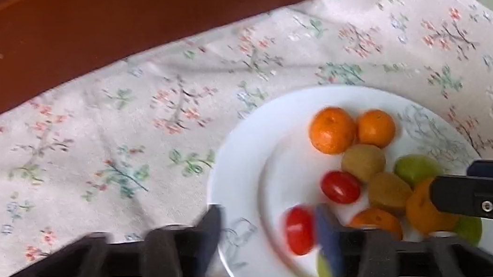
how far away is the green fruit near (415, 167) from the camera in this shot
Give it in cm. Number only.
21.3
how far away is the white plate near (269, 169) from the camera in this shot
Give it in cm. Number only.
23.2
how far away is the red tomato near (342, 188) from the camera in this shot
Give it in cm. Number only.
21.2
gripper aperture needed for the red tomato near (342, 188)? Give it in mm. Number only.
26
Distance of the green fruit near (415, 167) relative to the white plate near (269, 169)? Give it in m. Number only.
0.097
